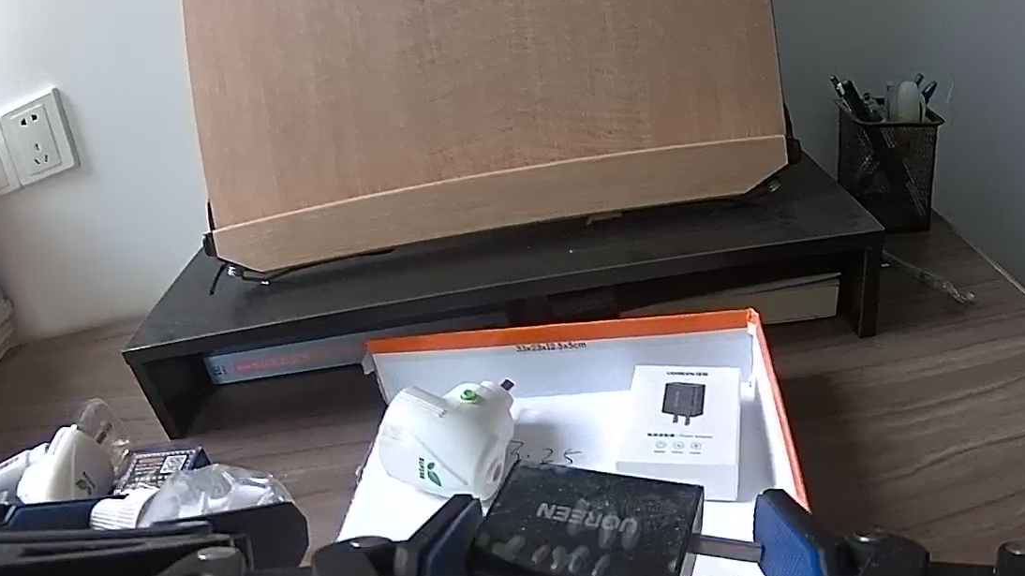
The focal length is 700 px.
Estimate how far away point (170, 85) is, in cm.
48.3
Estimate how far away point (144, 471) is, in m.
0.359
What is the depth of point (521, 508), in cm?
13.2
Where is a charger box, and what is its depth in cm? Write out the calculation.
Pixel: (680, 412)
Edge pixels: (625, 428), (738, 434)
Apparent span = √((738 - 625)² + (434 - 428)²) = 113 px
True span ≈ 5.5 cm
Distance from the camera = focal length · true span / apparent span = 700 · 5.5 / 113 = 34.1 cm
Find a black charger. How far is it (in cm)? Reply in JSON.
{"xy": [575, 548], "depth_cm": 12.3}
